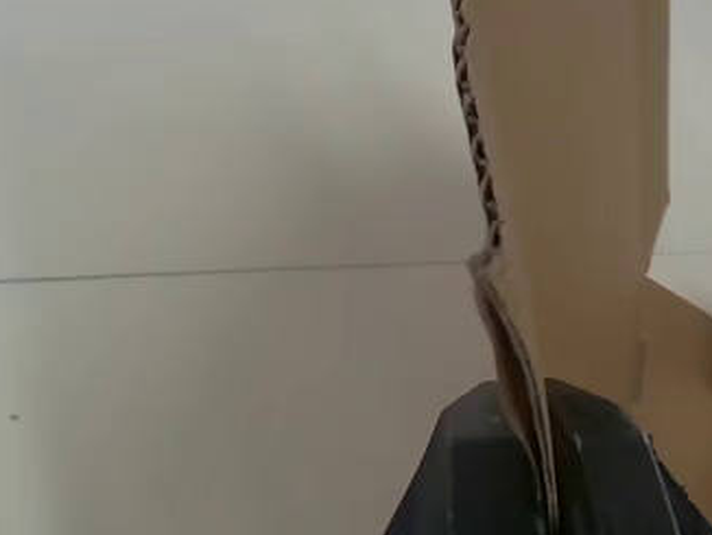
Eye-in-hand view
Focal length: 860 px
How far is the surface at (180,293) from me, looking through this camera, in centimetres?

27.8

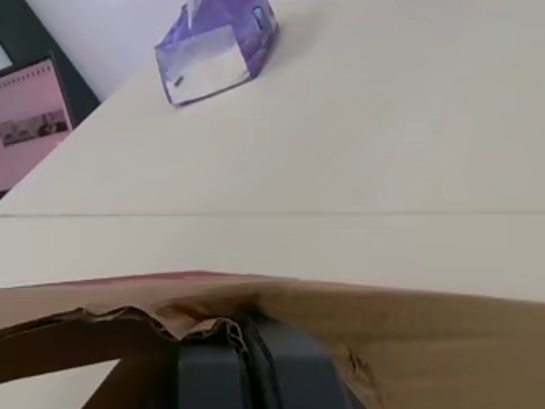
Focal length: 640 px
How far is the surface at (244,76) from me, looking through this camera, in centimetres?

66.3

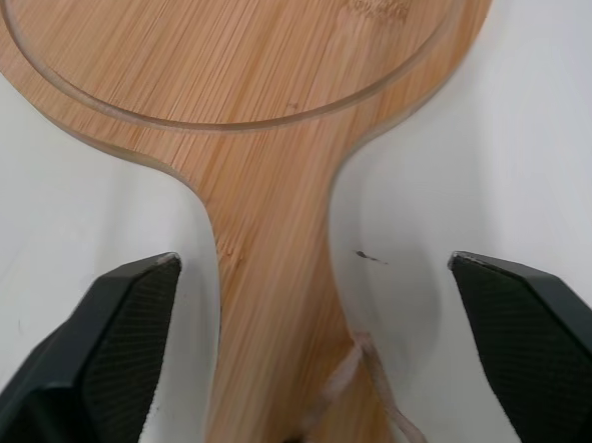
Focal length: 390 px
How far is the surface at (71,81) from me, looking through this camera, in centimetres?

12.6

